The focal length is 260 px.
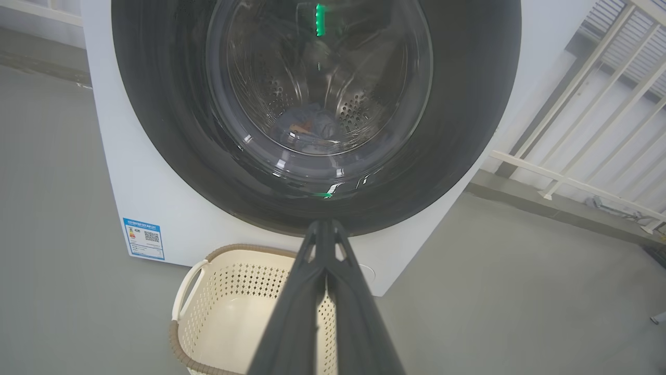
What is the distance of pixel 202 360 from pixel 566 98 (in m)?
1.50

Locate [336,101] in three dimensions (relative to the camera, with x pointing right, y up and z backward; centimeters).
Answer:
(0.6, 11.5, -36.6)

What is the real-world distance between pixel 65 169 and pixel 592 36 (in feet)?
6.07

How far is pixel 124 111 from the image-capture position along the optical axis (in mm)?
332

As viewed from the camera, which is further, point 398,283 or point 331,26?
point 398,283

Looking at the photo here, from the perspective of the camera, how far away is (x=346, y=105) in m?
0.37

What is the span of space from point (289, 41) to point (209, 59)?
101mm

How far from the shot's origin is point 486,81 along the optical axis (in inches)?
11.62

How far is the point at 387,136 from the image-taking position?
372 mm

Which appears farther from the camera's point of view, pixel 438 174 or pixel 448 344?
pixel 448 344

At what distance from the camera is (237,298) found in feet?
1.70

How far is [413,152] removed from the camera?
358mm

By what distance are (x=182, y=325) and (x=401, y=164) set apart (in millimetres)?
400

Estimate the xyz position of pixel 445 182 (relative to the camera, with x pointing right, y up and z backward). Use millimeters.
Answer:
(163, -1, -367)

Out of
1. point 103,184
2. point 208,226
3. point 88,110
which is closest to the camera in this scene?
point 208,226

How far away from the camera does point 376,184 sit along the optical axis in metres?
0.39

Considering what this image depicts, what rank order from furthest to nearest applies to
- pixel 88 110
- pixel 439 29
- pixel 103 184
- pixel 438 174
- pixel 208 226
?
pixel 88 110
pixel 103 184
pixel 208 226
pixel 438 174
pixel 439 29

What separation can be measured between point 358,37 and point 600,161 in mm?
1523

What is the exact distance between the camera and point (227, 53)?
316mm

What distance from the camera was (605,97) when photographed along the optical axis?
1015mm

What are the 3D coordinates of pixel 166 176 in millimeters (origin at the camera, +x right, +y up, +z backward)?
(-261, 9, -395)

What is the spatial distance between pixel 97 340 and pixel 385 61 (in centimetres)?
61.9

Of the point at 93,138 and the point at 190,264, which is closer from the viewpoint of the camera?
the point at 190,264
